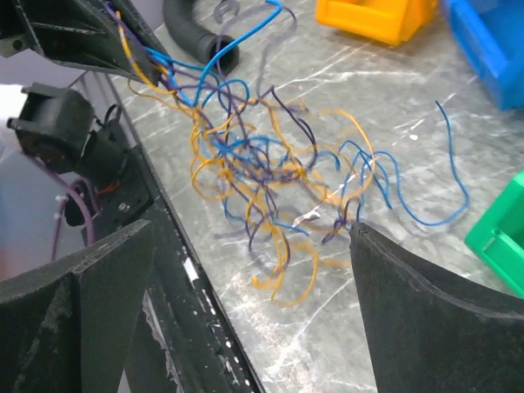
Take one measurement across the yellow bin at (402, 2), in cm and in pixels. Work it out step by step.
Real size ~ 13.4 cm
Edge pixels: (315, 10), (434, 10)
Size in pixels = 434 - 315 = 119 px
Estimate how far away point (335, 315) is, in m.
0.33
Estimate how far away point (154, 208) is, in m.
0.48
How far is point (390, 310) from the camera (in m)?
0.10
